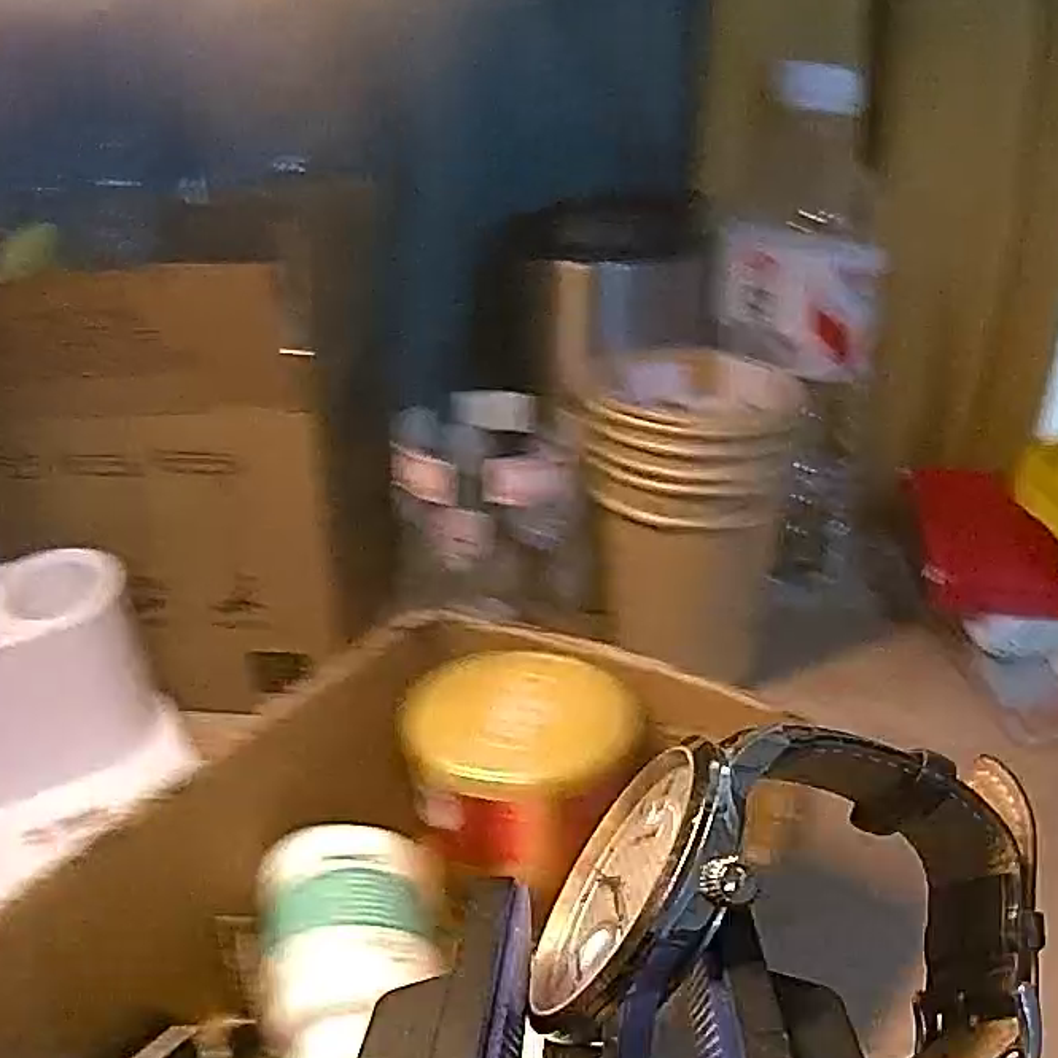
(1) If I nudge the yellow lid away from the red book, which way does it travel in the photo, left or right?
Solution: Left
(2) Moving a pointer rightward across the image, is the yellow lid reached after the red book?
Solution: No
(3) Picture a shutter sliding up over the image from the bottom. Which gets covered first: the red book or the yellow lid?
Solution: The yellow lid
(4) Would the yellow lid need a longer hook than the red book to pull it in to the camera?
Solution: No
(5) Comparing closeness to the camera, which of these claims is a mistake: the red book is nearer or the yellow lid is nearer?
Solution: The red book is nearer
